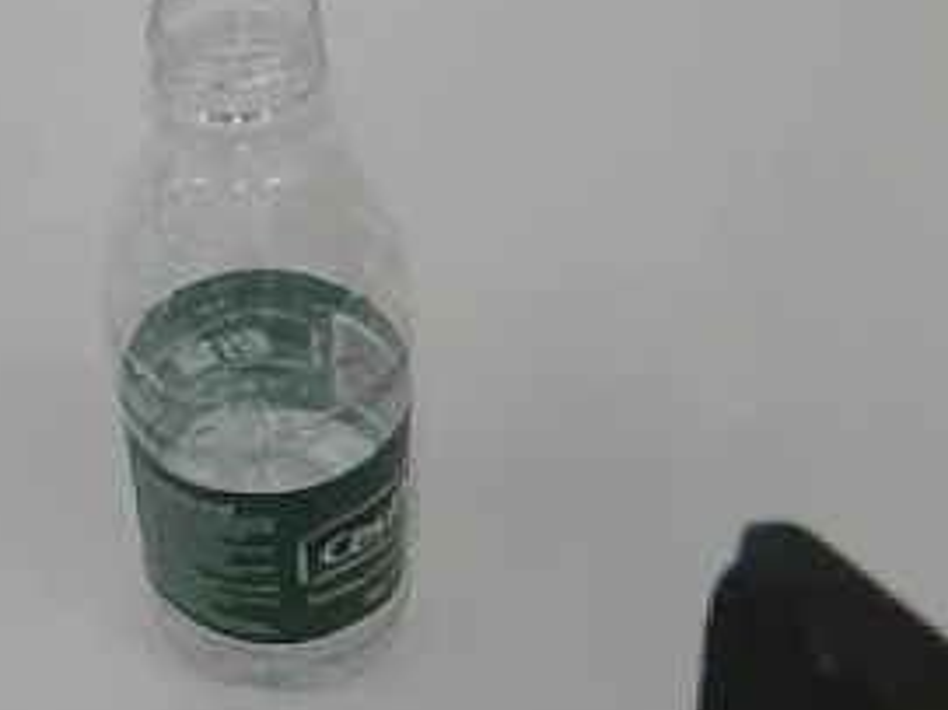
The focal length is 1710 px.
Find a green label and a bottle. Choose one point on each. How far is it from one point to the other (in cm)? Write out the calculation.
Green label: pixel (264, 379), depth ≈ 31.2 cm
Bottle: pixel (257, 306), depth ≈ 30.5 cm
Difference in the image plane ≈ 1.4 cm
Depth difference = 31.2 - 30.5 = 0.7 cm
Total distance = √(difference in the image plane² + depth difference²) = √(1.4² + 0.7²) = 1.6 cm
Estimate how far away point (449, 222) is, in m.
0.475
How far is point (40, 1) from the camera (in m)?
0.557
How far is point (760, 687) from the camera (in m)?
0.104
